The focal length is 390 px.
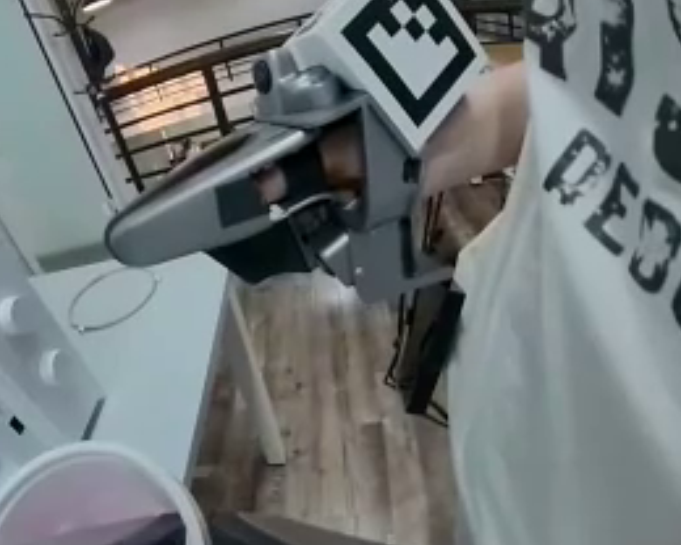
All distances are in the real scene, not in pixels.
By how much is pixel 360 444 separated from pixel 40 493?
1.177m

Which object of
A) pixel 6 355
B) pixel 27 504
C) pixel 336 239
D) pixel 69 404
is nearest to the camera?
pixel 27 504

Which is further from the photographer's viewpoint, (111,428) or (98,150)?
(98,150)

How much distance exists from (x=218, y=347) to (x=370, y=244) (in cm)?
37.7

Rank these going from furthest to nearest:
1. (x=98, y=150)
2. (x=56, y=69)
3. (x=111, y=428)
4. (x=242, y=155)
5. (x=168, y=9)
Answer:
1. (x=168, y=9)
2. (x=98, y=150)
3. (x=56, y=69)
4. (x=111, y=428)
5. (x=242, y=155)

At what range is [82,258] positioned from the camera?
6.319ft

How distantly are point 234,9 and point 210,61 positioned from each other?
115.32 inches

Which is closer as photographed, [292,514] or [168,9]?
[292,514]

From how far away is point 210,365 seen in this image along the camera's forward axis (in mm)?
474

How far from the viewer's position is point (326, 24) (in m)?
0.150

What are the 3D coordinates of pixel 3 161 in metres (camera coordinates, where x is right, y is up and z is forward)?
(-1.397, 0.549, 1.285)

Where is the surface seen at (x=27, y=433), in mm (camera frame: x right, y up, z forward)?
(-320, -170, 303)

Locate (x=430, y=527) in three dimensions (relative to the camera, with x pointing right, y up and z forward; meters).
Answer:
(0.273, -0.645, 0.947)

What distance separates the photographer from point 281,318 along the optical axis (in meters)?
1.655

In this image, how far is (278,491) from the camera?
1042mm

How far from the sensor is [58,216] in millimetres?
1696

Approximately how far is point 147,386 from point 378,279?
1.208 ft

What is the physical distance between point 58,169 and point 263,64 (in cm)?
206.3

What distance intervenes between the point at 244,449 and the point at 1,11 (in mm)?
2235

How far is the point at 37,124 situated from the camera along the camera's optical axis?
59.50 inches

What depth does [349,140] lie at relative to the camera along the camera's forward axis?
0.590 feet

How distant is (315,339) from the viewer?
1539 millimetres

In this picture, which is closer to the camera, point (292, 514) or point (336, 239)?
point (336, 239)
